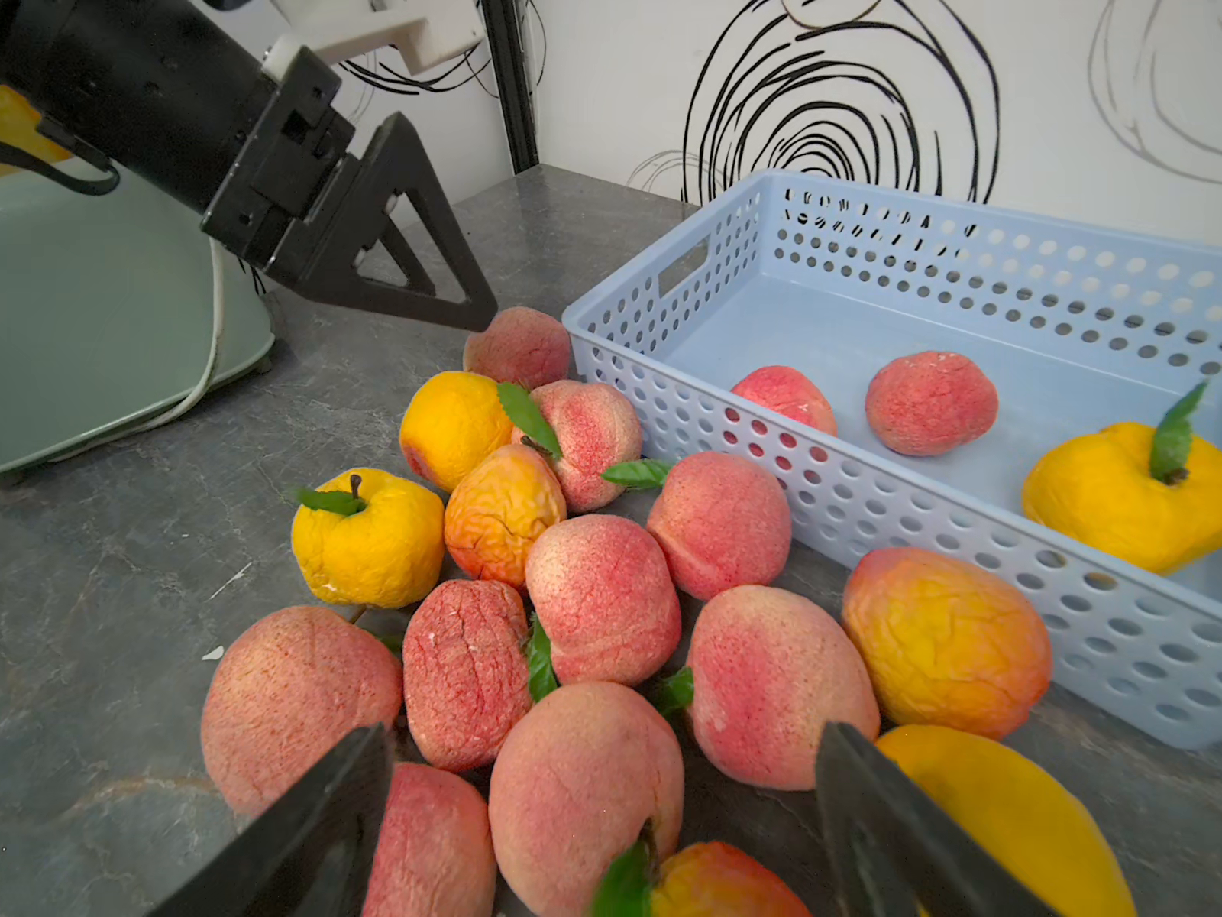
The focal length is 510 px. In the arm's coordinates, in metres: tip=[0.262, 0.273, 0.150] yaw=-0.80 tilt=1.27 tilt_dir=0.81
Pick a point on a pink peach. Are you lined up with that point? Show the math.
Pink peach: pixel (599, 587)
Spot straight below the gripper: (637, 849)
Offset right in the image ≈ -0.010 m
Offset up in the image ≈ 0.077 m
Image right, in the arm's axes = (cos(yaw), sin(yaw)) = (cos(-0.80), sin(-0.80)) = (0.697, -0.717)
Image up, in the arm's axes = (-sin(yaw), cos(yaw)) = (0.717, 0.697)
Move = offset right × image right + offset up × image up = -0.010 × (0.697, -0.717) + 0.077 × (0.717, 0.697) = (0.048, 0.061) m
Target = tip + move = (0.262, 0.273) + (0.048, 0.061) = (0.310, 0.334) m
Length of the move = √(0.048² + 0.061²) = 0.078 m
Lined up (within 0.02 m)? 0.078 ≥ 0.02, so no
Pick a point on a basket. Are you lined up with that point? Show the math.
Basket: pixel (819, 275)
Spot straight below the gripper: (637, 849)
Offset right in the image ≈ 0.168 m
Offset up in the image ≈ 0.378 m
Image right, in the arm's axes = (cos(yaw), sin(yaw)) = (cos(-0.80), sin(-0.80)) = (0.697, -0.717)
Image up, in the arm's axes = (-sin(yaw), cos(yaw)) = (0.717, 0.697)
Move = offset right × image right + offset up × image up = 0.168 × (0.697, -0.717) + 0.378 × (0.717, 0.697) = (0.388, 0.143) m
Target = tip + move = (0.262, 0.273) + (0.388, 0.143) = (0.650, 0.416) m
Length of the move = √(0.388² + 0.143²) = 0.414 m
Lined up (within 0.02 m)? 0.414 ≥ 0.02, so no
